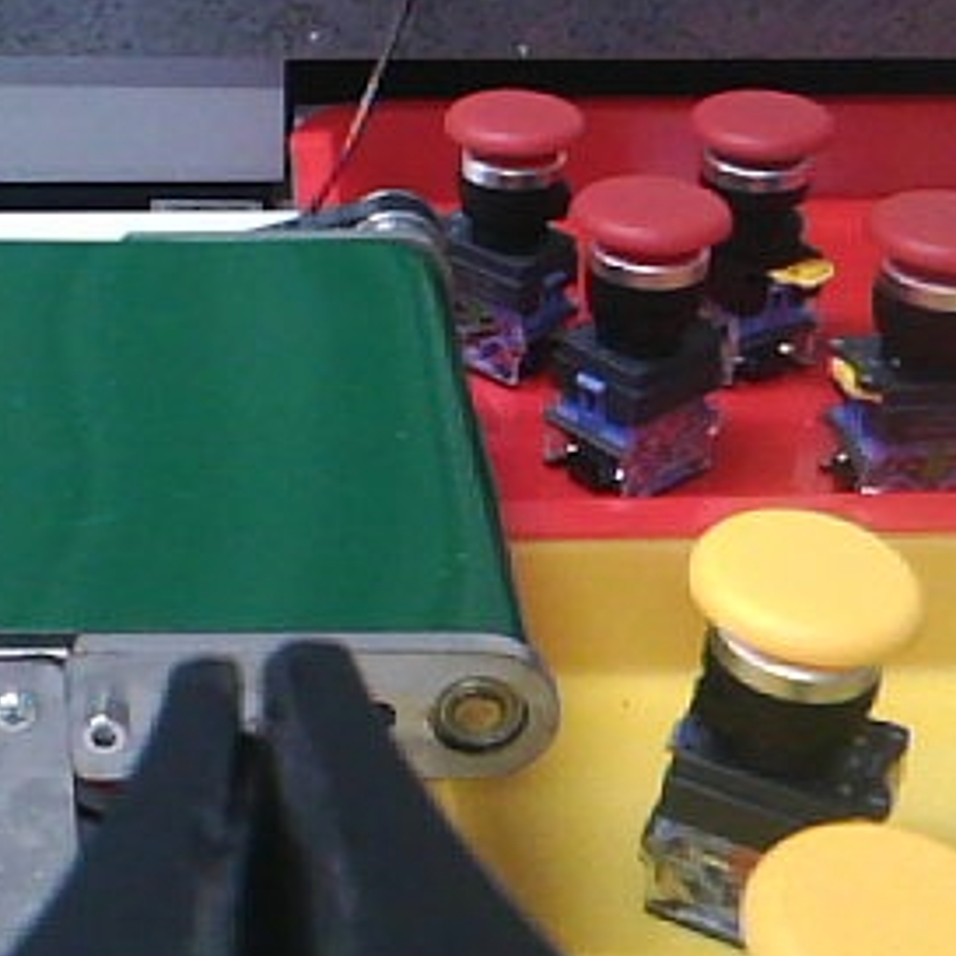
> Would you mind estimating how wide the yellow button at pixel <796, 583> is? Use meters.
0.036
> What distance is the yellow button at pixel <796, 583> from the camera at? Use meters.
0.285
